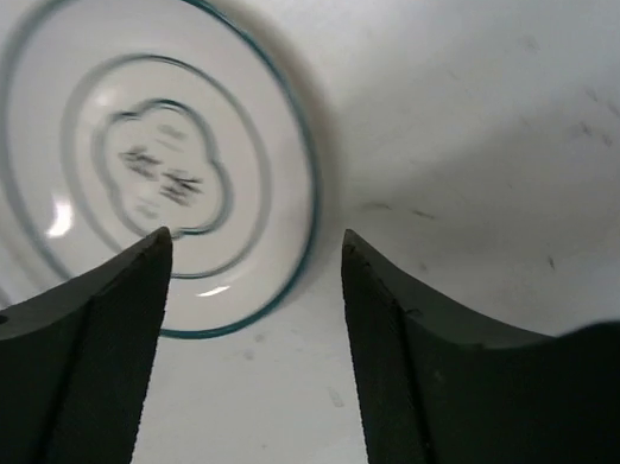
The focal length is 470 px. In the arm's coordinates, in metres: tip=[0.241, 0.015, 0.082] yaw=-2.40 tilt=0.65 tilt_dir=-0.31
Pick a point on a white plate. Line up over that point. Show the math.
White plate: pixel (144, 116)
Going straight down, the gripper lands at: (311, 183)
Offset right in the picture ≈ -0.085 m
Offset up in the picture ≈ 0.023 m
Picture right, in the arm's axes = (cos(yaw), sin(yaw)) = (cos(-2.40), sin(-2.40)) = (-0.737, -0.675)
Picture up, in the arm's axes = (-sin(yaw), cos(yaw)) = (0.675, -0.737)
Move = offset right × picture right + offset up × picture up = -0.085 × (-0.737, -0.675) + 0.023 × (0.675, -0.737) = (0.078, 0.040) m
New position = tip + move = (0.241, 0.015) + (0.078, 0.040) = (0.319, 0.055) m
Length of the move = √(0.078² + 0.040²) = 0.088 m
Lined up before moving (within 0.02 m)? 0.088 ≥ 0.02, so no
